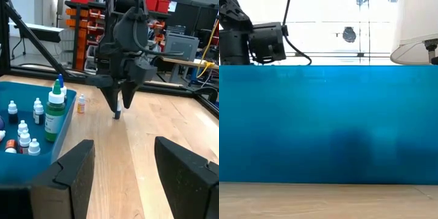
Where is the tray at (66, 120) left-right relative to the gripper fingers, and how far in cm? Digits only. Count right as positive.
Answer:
-8.1
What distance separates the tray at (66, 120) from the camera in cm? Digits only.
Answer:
34.2
